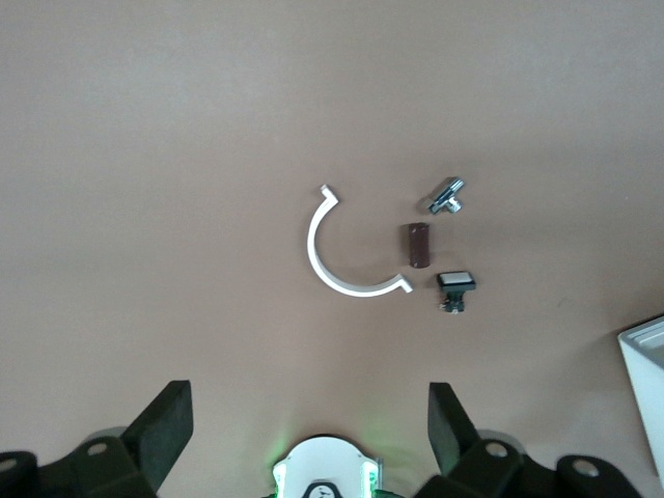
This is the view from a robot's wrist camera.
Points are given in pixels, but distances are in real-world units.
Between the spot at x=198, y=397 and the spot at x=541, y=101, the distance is 69.4 cm.
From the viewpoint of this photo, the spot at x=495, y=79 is 52.0 cm away.
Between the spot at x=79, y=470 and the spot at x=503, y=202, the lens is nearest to the spot at x=79, y=470.
